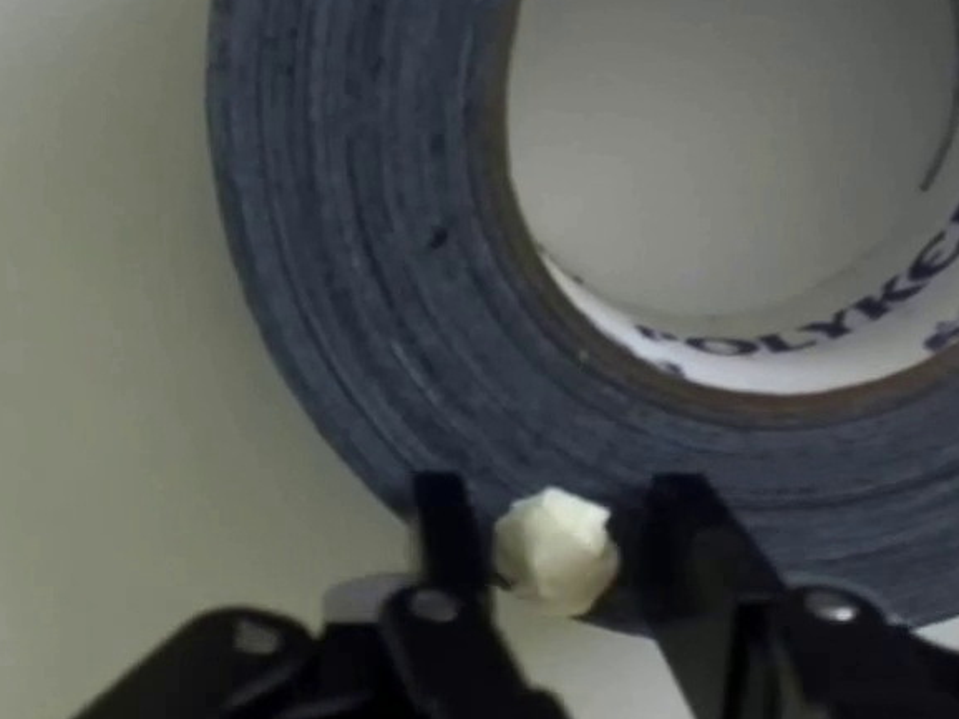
the small whitish crumb near (559, 553) - width: 0.7 inches.
distance the small whitish crumb near (559, 553) to the black masking tape near (394, 196): 2.1 inches.
camera depth of the black masking tape near (394, 196): 6.4 inches.
